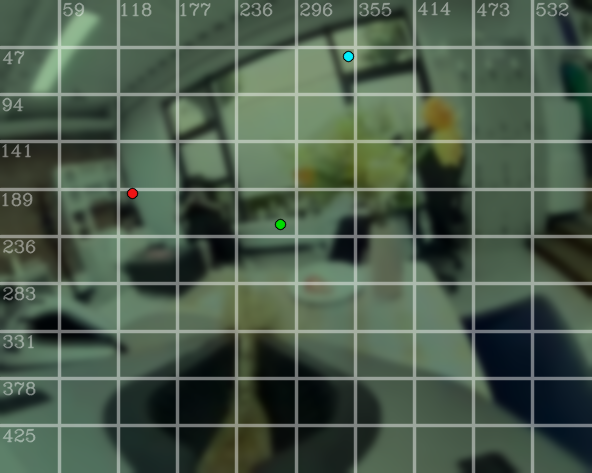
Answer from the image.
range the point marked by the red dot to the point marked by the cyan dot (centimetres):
376
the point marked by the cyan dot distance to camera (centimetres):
210
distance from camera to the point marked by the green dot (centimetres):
270
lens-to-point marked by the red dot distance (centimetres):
294
